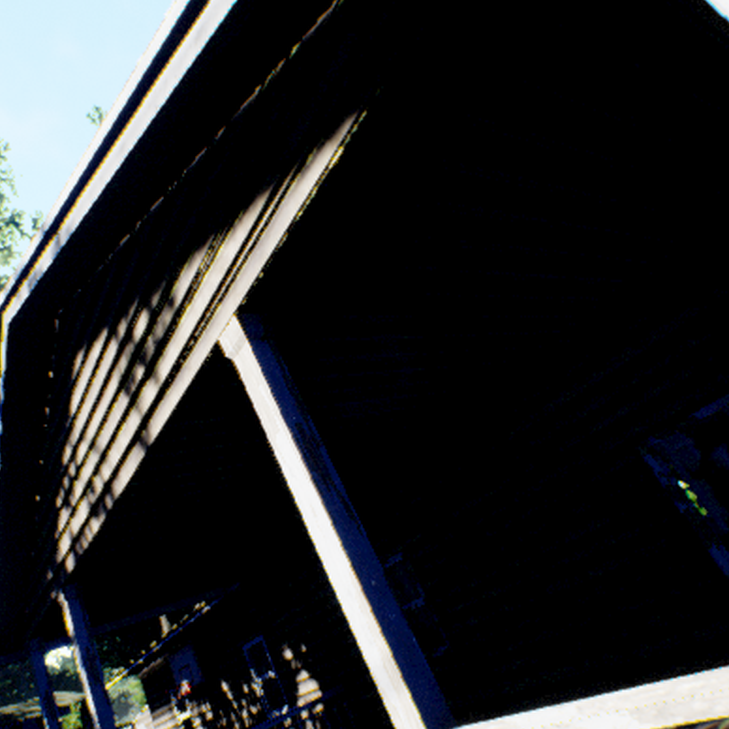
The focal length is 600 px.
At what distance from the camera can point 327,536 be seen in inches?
120

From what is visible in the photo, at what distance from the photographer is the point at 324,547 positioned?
3062mm

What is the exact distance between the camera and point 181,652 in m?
14.4

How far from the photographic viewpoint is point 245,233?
3420 mm

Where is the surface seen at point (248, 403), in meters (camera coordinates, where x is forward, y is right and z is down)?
(4.60, -0.94, 0.32)

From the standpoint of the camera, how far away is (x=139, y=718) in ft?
209

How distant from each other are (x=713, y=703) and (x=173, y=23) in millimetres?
3231

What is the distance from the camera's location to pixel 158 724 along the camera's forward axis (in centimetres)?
1656

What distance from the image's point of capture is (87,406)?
17.8 ft

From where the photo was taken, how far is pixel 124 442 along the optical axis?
4.84 meters

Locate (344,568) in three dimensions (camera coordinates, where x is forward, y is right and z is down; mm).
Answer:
(2956, -122, 1035)

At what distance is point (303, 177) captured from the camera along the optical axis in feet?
9.99

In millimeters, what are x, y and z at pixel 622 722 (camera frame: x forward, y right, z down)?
(2092, 850, 1222)

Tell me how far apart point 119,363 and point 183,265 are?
4.52ft
